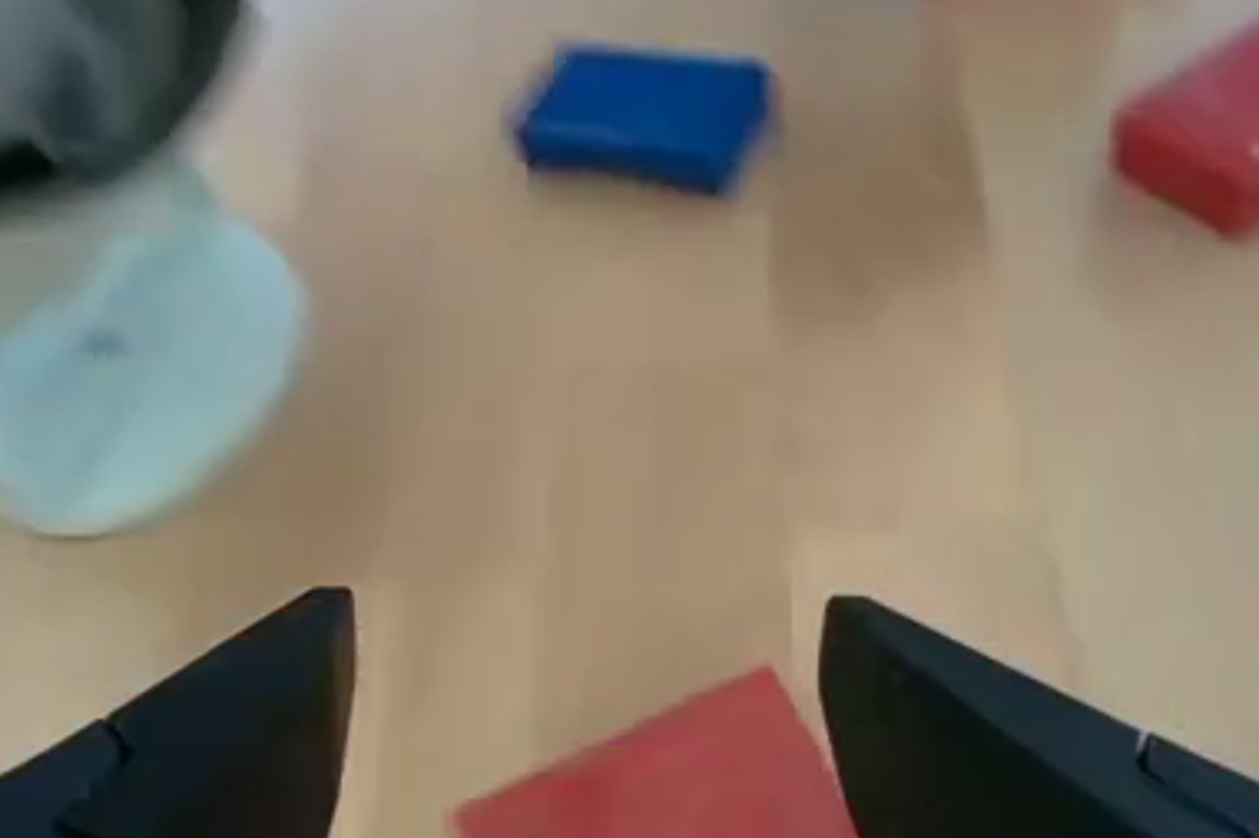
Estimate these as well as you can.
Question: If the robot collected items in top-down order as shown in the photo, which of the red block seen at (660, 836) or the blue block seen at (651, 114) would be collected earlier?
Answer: The blue block

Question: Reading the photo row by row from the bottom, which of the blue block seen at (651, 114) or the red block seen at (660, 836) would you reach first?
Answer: The red block

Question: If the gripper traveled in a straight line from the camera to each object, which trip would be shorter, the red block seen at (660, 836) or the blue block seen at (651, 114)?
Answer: The red block

